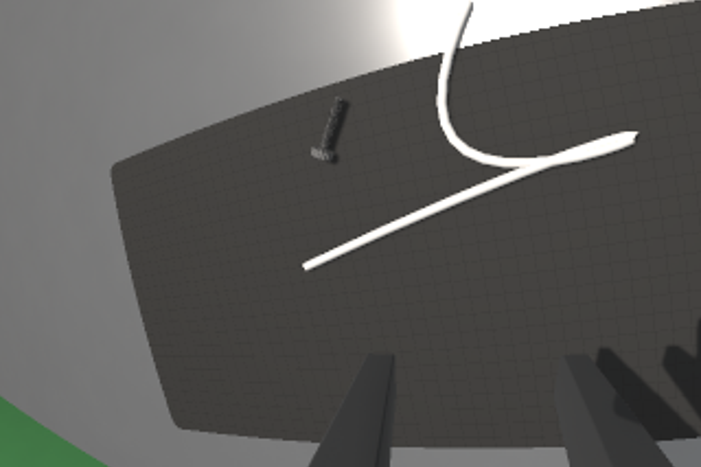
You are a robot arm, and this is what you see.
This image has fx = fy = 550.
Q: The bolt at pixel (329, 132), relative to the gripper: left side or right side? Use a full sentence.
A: Measured against the claw, the bolt at pixel (329, 132) lies left.
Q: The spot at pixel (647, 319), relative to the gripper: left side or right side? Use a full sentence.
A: Measured against the claw, the spot at pixel (647, 319) lies right.
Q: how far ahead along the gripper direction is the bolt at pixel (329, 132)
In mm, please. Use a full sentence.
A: The forward distance from the fingertips along the gripper's axis to the bolt at pixel (329, 132) is 232 millimetres.
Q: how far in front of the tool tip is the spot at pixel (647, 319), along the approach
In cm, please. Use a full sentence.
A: The axial distance from the jaws to the spot at pixel (647, 319) is 15.5 centimetres.
